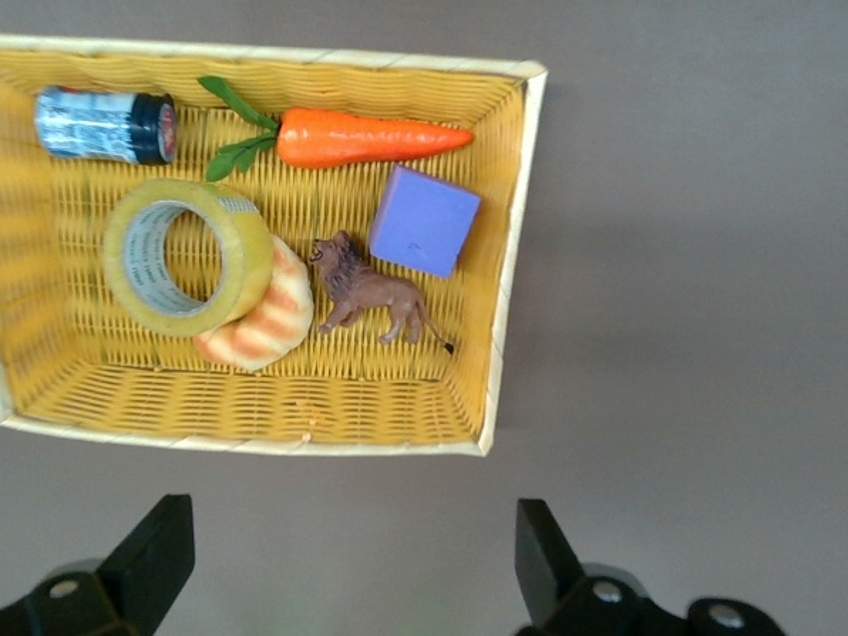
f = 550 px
Prompt: Robot, how far up or down in your own frame do you need to shift to line up with the tape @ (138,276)?
Response: 57 mm up

Prompt: my fingertips and the purple block, less than 440 mm apart?
Response: yes

Prompt: What's the left-right, up-down, front-back correction to get the jaws on the carrot @ (312,138)?
Response: 46 mm left, then 154 mm up, then 243 mm forward

Prompt: What is the fingertip distance to the yellow basket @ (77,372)?
Response: about 397 mm

Prompt: In which direction and by how much should the end effector translate sideways to align with the tape?
Response: 177 mm left

